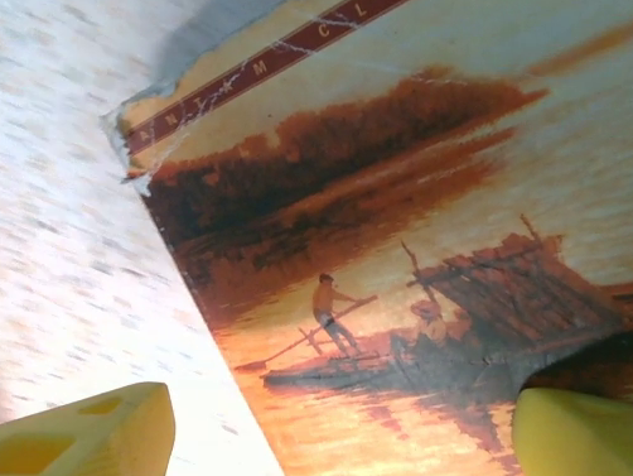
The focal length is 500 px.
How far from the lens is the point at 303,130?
0.281ft

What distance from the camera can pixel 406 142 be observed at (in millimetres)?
80

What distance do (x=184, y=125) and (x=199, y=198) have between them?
0.047 ft

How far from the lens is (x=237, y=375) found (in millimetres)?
110

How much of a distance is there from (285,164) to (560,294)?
52 mm

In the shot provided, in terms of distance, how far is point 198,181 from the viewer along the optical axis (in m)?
0.097

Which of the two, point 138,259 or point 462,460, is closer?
point 462,460

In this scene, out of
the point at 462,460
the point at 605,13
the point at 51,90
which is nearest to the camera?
the point at 605,13

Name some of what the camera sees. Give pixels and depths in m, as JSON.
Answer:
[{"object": "book", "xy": [440, 230], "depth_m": 0.083}]

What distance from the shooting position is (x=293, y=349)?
4.01 inches

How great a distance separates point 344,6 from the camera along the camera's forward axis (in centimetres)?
7.7

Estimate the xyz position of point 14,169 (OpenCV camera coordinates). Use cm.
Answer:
(-8.8, -2.0, 14.7)

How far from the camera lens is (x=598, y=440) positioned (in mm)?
67

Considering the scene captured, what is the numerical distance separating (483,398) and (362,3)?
0.235ft

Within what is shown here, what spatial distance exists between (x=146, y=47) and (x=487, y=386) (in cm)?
10.3

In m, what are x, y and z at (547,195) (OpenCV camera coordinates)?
(0.036, -0.007, 0.075)

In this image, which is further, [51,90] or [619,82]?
[51,90]

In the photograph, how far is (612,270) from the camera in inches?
2.95
